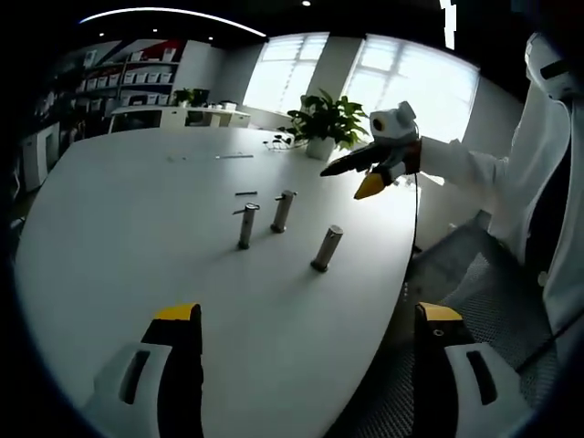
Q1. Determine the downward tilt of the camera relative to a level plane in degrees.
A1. 30 degrees.

